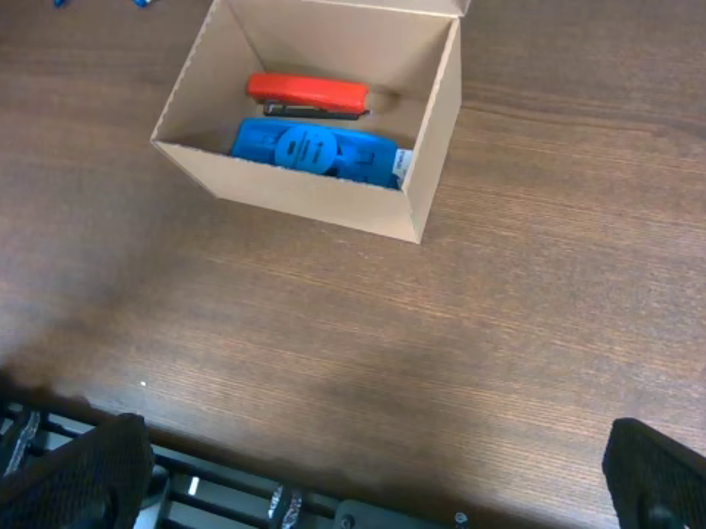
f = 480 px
**Along the viewing direction, how far away is pixel x=374, y=296? Tell me briefly.**
The depth is 15.2 in.

**Where along the depth axis is pixel x=571, y=301, counting from the camera? Tell me briefly.**
The depth is 13.8 in.

**Okay, pixel x=611, y=207 versus pixel x=100, y=359: which one's closer to the camera? Tell me briefly.**
Pixel x=611, y=207 sits closer.

**please estimate depth for pixel x=199, y=50
Tell me briefly.**
Pixel x=199, y=50 sits about 14.1 in away.

**Please compute the straight-line distance between pixel x=214, y=456 and pixel x=100, y=359. Tell me briefly.**
Somewhere around 5.4 in.

**How far back from the lens is pixel x=214, y=456? Tell me briefly.**
The depth is 14.9 in.

**what is distance of pixel x=465, y=371 to the camera
Tell me briefly.**
That's 14.0 in.

**Between pixel x=374, y=296 and pixel x=465, y=371, what's the distance? Tell me briefly.**
I'd say 3.6 in.

